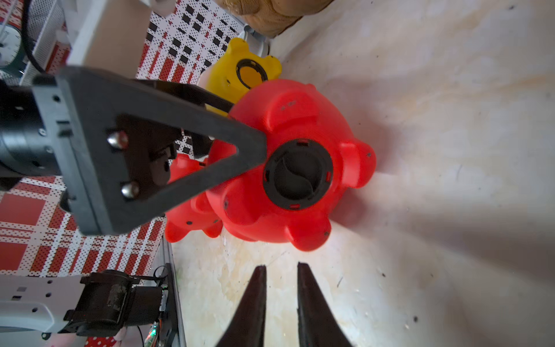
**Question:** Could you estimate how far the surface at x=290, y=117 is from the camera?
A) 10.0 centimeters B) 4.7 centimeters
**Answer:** A

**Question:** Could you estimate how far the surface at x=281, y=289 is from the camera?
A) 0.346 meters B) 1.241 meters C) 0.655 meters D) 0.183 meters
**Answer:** D

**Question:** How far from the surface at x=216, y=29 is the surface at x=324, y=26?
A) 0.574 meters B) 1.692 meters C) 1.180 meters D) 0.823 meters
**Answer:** A

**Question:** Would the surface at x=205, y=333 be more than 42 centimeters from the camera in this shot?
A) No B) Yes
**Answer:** A

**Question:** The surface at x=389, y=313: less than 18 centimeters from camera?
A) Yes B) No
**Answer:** A

